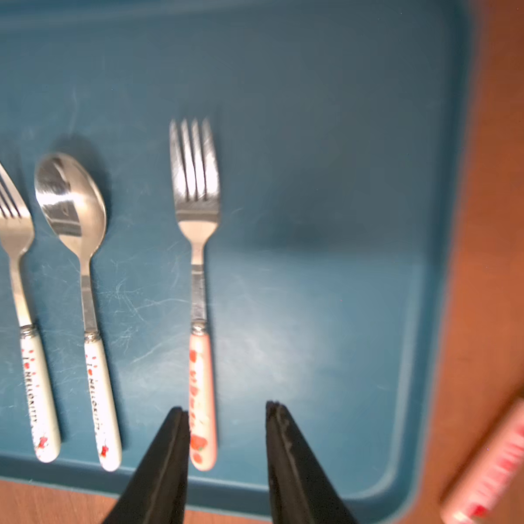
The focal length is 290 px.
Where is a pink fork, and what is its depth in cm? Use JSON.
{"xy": [197, 254], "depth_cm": 16.0}
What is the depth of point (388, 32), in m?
0.135
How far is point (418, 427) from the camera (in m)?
0.158
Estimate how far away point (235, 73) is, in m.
0.146
